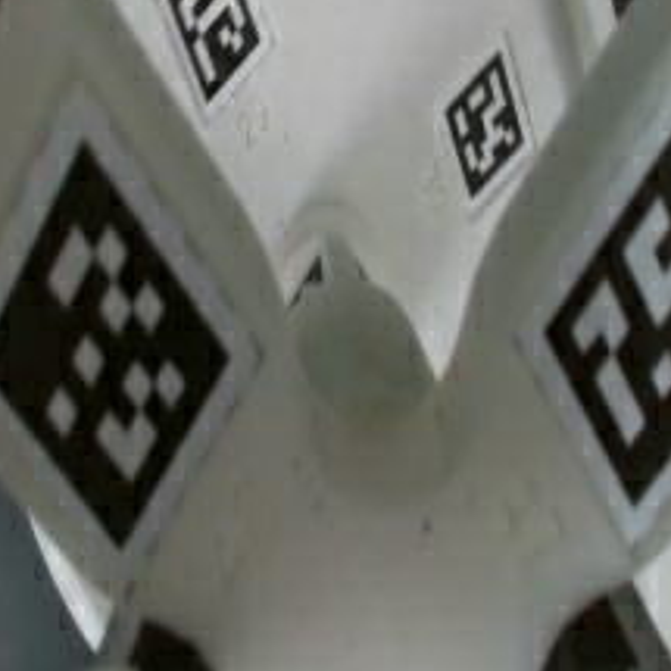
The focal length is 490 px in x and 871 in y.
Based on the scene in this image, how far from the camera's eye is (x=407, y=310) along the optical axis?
17.1cm

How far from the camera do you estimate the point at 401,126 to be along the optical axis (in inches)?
6.26

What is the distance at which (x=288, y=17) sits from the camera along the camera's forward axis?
0.489 ft

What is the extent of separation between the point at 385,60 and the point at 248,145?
4.6 cm

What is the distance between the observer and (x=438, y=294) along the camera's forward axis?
0.562 feet

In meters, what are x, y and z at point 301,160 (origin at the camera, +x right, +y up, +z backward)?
(-0.011, 0.032, -0.158)

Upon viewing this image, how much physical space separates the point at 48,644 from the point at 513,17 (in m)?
0.205

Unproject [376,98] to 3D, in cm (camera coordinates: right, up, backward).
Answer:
(1.3, 4.3, -15.6)

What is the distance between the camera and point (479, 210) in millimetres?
167

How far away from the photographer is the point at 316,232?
15.9cm

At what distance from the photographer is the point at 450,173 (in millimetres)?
164

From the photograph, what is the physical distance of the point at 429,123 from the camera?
160 millimetres

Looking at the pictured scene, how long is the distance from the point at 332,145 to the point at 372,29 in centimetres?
2.3

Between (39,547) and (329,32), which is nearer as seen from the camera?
(329,32)

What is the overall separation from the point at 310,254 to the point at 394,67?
4.3 centimetres

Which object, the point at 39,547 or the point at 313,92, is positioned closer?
the point at 313,92

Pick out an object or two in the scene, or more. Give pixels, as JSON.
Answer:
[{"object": "round hollow", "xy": [366, 341]}]
